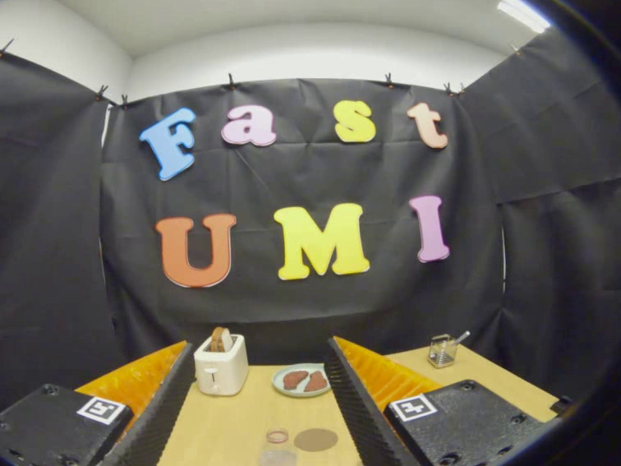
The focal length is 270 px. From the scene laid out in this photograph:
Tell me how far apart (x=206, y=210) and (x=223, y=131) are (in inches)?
15.78

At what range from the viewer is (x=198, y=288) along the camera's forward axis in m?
0.89

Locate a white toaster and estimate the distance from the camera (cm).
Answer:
(220, 365), 59.6 cm

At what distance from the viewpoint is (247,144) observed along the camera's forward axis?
3.313 ft

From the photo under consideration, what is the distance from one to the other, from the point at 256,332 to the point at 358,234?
55.6cm

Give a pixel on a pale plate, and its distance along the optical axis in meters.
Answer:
(301, 391), 0.615 meters

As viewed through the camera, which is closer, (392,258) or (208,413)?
(208,413)

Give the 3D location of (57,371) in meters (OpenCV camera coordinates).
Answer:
(-0.803, 0.540, 0.461)

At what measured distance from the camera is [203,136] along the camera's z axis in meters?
0.99

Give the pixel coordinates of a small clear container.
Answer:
[442,352]

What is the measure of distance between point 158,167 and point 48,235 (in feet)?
1.80

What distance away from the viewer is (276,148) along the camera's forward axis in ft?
3.35

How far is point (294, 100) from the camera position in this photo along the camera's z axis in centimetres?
106.2

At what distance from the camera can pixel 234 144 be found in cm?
100.3

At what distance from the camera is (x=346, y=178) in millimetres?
1041

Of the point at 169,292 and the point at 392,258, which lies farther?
the point at 392,258

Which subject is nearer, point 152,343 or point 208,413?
point 208,413

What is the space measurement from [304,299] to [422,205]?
64.5cm

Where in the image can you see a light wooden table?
(225,445)

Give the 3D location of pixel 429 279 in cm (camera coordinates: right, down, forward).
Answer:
(49.7, 21.1, 102.2)

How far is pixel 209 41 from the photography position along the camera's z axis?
4.044 feet
